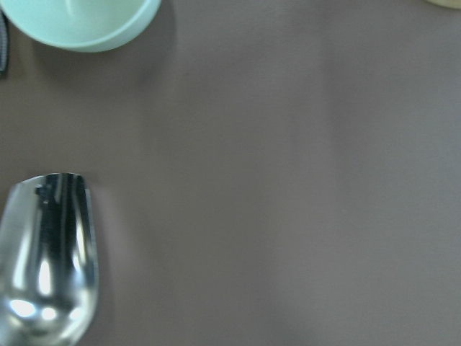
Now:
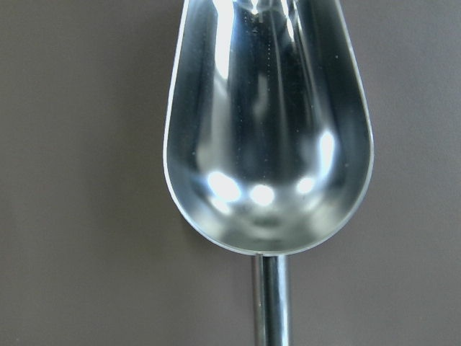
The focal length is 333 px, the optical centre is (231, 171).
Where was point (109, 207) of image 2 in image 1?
out of view
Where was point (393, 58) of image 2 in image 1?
[122, 228]
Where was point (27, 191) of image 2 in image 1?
out of view
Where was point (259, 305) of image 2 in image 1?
out of view
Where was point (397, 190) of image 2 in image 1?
[122, 310]
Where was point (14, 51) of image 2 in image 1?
out of view
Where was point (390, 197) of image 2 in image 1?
[118, 314]
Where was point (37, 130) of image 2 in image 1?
out of view
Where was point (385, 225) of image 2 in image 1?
[115, 332]
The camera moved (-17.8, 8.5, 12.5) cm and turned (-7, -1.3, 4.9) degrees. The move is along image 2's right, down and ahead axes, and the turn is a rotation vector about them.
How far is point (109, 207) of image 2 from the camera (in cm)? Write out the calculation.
Match in image 1: out of view, so can't triangulate
Depth by eye ≈ 21.1 cm
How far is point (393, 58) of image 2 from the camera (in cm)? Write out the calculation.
Match in image 1: (122, 228)
Lens distortion: small
Without the rotation = (122, 228) rotated by (7, 1.3, -4.9) degrees = (135, 195)
Shift in x = 135 − 393 = -258 px
Pixels from centre = 135 − 231 = -96 px
Depth = (focal length × move right − pixels from centre × move ahead) / shift = (333 × (-17.8) − (-96) × 12.5) / (-258) = (-5927.4 − (-1200)) / (-258) = -4727.4 / (-258) = 18.3 cm
